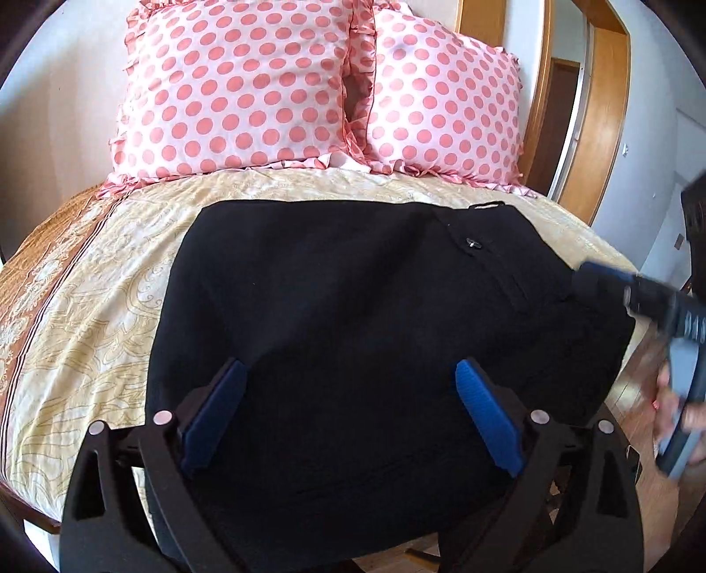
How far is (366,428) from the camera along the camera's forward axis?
0.100 metres

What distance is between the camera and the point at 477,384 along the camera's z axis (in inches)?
3.64

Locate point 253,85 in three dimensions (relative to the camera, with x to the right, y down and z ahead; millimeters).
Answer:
(-163, -333, 331)

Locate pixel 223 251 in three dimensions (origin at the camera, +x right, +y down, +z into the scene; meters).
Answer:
(-0.080, -0.023, 0.155)

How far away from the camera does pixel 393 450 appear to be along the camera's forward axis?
94 mm

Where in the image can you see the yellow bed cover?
(88, 308)

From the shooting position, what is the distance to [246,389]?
0.105m

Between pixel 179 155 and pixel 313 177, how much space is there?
0.774 feet

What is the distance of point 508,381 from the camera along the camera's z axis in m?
0.120

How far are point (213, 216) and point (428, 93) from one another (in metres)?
0.452

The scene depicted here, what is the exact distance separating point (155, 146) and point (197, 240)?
0.341 meters

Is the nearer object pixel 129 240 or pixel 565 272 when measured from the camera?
pixel 565 272

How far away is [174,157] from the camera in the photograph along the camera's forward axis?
13.38 inches

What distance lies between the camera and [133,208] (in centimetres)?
26.6

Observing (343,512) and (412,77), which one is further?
(412,77)

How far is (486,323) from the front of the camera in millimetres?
143

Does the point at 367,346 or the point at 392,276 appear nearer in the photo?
the point at 367,346

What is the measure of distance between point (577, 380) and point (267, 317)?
0.621 ft
